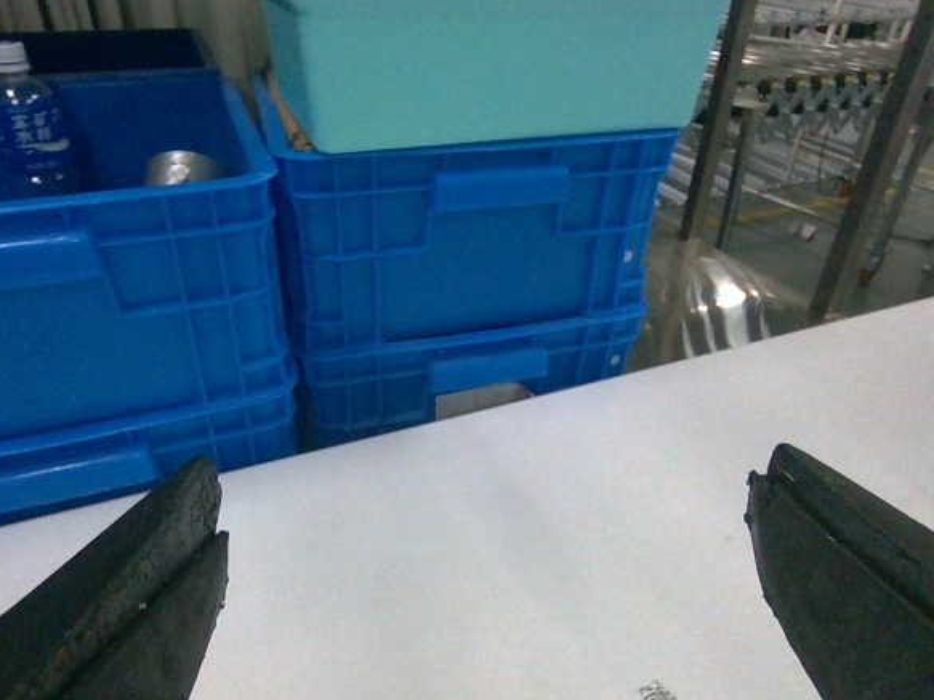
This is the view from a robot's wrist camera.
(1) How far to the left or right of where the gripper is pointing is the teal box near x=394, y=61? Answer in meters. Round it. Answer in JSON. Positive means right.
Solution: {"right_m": -0.03}
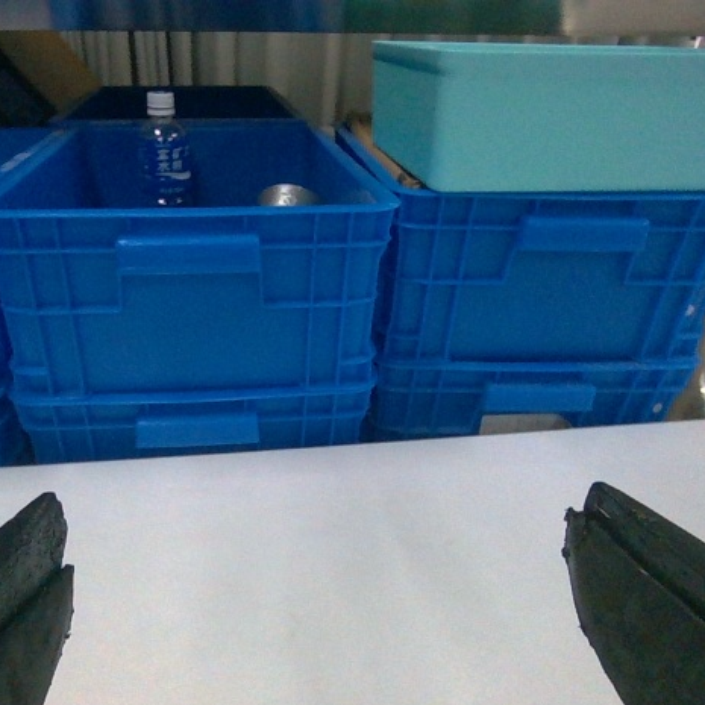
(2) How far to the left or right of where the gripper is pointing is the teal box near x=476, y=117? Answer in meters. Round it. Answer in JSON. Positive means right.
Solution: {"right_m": 0.15}
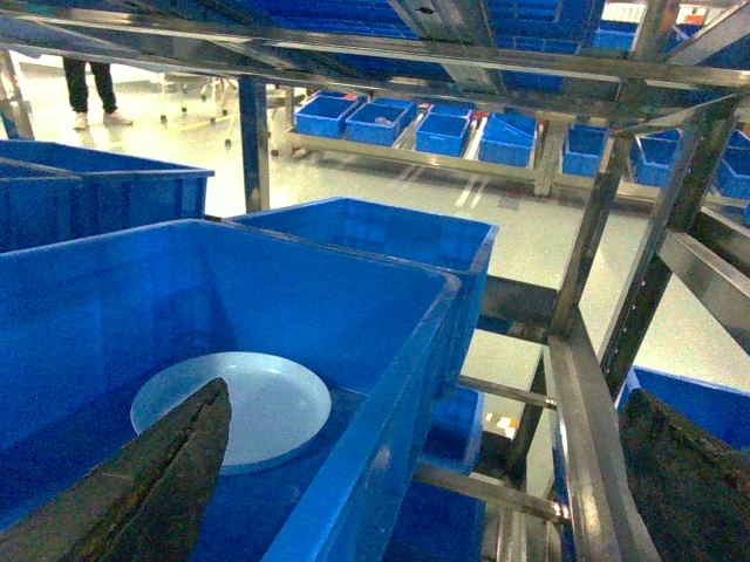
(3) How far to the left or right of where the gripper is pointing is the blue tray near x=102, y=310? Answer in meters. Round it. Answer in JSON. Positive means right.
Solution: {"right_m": -0.28}
